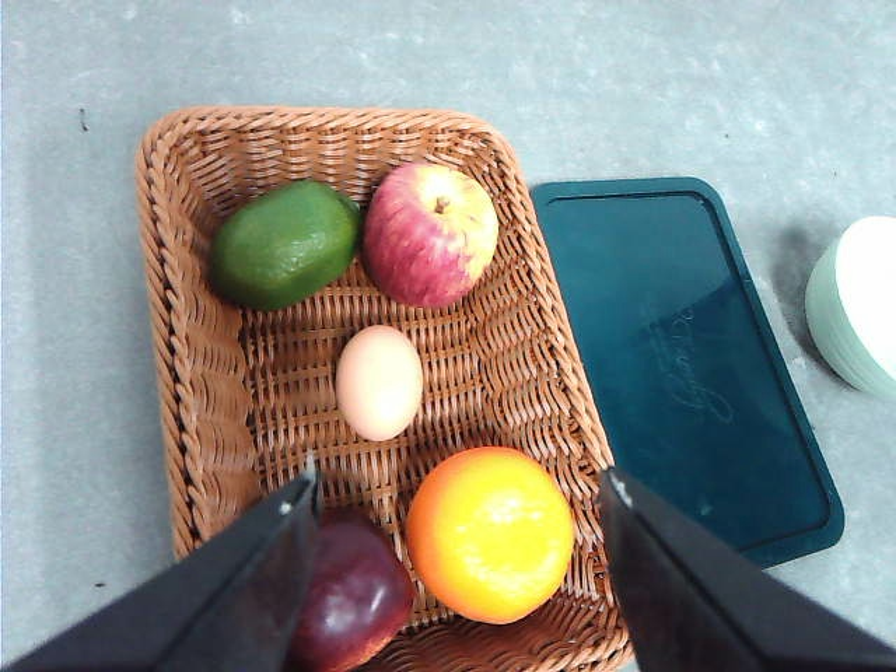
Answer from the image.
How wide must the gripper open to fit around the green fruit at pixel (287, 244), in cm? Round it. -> Approximately 5 cm.
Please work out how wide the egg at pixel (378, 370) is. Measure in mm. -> Something like 42 mm.
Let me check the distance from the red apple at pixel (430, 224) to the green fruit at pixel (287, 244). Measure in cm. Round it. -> Straight line: 7 cm.
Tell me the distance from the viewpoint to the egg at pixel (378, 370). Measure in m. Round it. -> Around 0.31 m.
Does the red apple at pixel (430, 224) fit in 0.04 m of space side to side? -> no
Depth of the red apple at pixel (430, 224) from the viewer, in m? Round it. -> Maybe 0.31 m.
